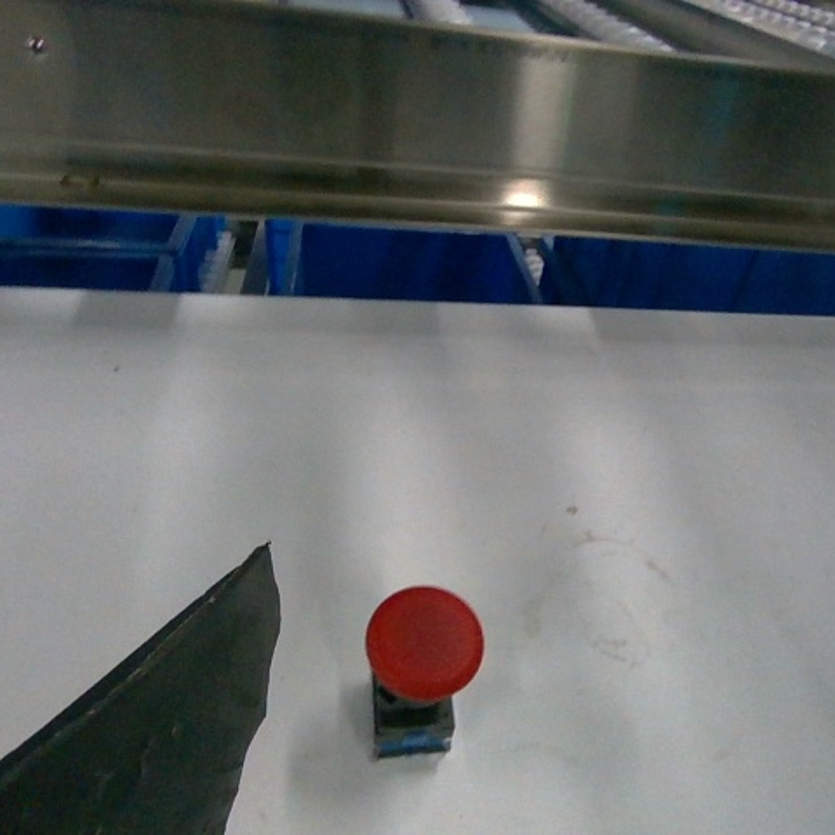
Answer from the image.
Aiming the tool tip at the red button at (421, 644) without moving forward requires 0.032 meters to the left and 0.102 meters down.
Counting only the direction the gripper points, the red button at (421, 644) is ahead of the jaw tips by 0.084 meters.
